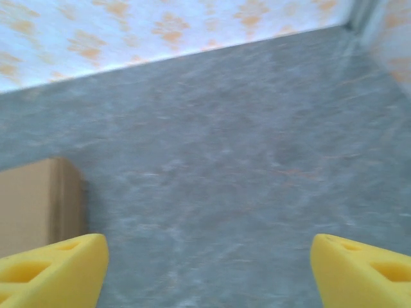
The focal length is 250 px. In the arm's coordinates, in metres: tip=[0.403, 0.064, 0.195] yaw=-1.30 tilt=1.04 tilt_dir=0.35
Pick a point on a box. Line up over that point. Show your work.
Box: at (32, 202)
Spot straight below the gripper: (233, 288)
Gap right in the picture ≈ -0.191 m
Gap up in the picture ≈ 0.071 m
Picture right, in the arm's axes = (cos(yaw), sin(yaw)) = (cos(-1.30), sin(-1.30)) = (0.267, -0.964)
Picture up, in the arm's axes = (-sin(yaw), cos(yaw)) = (0.964, 0.267)
Move = gap right × picture right + gap up × picture up = -0.191 × (0.267, -0.964) + 0.071 × (0.964, 0.267) = (0.017, 0.203) m
Goal = tip + move = (0.403, 0.064) + (0.017, 0.203) = (0.420, 0.267) m
Distance to move = √(0.017² + 0.203²) = 0.204 m
Already lined up (within 0.02 m)? 0.204 ≥ 0.02, so no
